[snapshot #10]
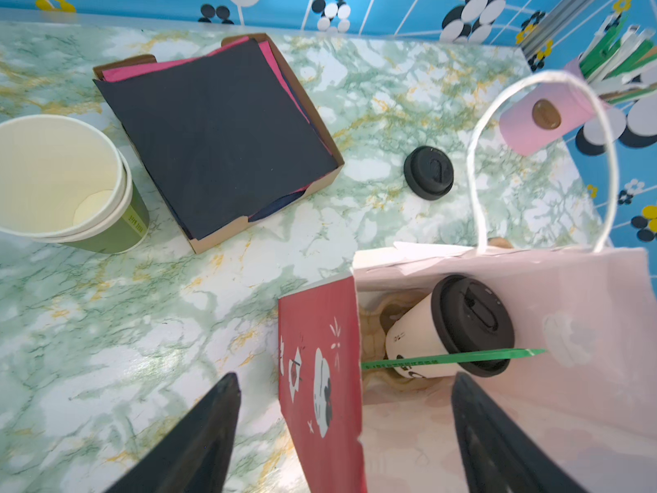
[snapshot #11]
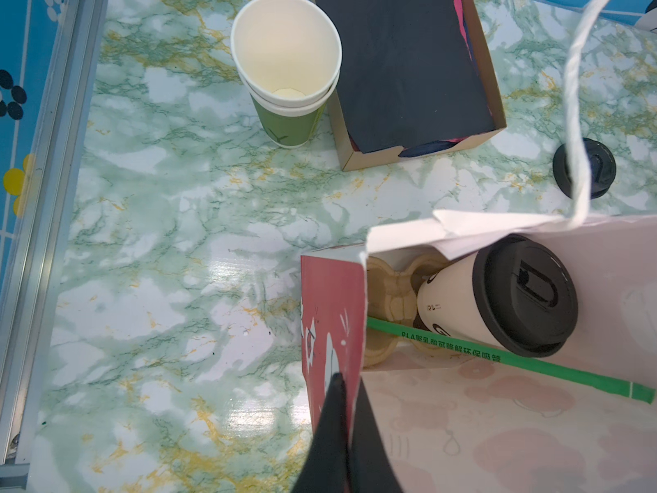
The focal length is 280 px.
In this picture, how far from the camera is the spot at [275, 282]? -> 0.328 metres
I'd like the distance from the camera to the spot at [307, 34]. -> 0.240 metres
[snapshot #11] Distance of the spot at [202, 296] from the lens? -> 0.314 metres
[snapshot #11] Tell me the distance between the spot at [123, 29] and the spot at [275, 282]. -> 0.330 metres
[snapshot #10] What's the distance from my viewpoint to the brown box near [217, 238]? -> 0.326 metres
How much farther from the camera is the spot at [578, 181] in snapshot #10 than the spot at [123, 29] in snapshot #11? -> 0.305 metres
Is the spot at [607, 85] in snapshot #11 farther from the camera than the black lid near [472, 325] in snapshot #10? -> yes
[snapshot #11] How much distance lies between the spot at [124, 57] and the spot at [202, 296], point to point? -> 0.274 metres
